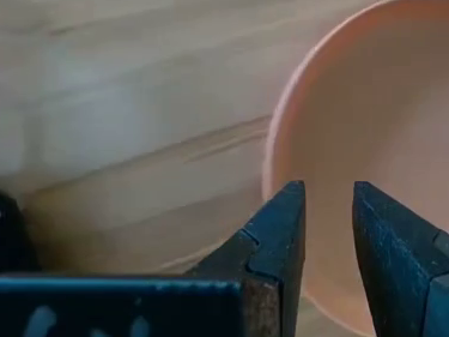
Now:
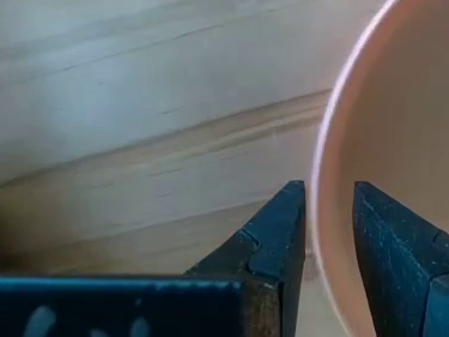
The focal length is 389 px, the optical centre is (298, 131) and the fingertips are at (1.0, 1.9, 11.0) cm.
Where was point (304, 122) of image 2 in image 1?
[254, 139]
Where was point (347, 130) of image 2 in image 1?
[283, 142]
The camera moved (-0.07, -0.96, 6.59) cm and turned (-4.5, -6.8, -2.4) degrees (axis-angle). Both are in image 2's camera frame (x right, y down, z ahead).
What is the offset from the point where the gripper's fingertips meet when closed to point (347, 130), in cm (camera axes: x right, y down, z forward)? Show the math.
Match in image 1: (283, 142)
Lens distortion: small
With the camera's turn undone = (283, 142) rotated by (4.5, 6.8, 2.4) degrees = (329, 112)
Disparity in x = 329 - 347 = -18 px
Pixels from centre = 329 - 298 = 31 px
Depth = (focal length * move right - pixels from centre * move ahead) / disparity = (389 * (-0.07) - 31 * 6.59) / (-18) = (-27.23 - 204.29) / (-18) = -231.52 / (-18) = 12.9 cm
Right of the camera = (x - centre x) * depth / focal length = (347 - 298) * 12.9 / 389 = 1.6 cm
Down from the camera = (y - centre y) * depth / focal length = (130 - 131) * 12.9 / 389 = 0.0 cm
From the fingertips = (right, down, depth) - fingertips = (1.6, 0.0, 12.9) - (1.0, 1.9, 11.0) = (0.6, -1.9, 1.9) cm
Between the fingers? no
